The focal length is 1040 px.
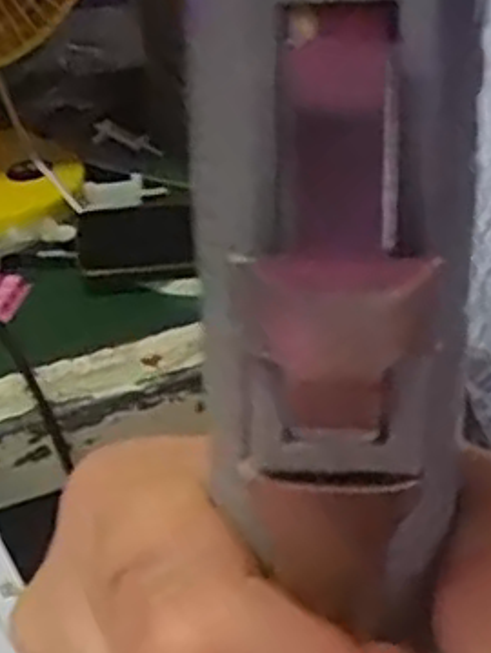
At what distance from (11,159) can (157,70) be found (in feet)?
0.514

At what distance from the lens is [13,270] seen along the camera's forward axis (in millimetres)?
642

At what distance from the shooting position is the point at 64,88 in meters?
0.877

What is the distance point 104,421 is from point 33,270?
0.168 m

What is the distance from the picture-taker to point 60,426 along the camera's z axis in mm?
498

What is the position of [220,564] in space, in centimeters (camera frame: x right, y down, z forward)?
(-0.3, 2.9, 12.9)

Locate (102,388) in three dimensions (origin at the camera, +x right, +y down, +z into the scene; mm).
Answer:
(-71, 31, 510)

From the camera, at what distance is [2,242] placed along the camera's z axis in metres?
0.660

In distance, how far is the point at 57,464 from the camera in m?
0.504

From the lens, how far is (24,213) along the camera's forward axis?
69.7 cm

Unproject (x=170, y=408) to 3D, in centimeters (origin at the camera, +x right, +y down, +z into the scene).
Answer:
(-3.9, 4.1, 52.1)

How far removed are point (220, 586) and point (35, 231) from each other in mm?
581

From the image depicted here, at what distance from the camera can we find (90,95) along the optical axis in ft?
2.832

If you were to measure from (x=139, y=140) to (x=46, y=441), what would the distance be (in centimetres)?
39.9

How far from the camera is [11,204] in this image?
2.309 feet

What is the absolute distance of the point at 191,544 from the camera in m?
0.131
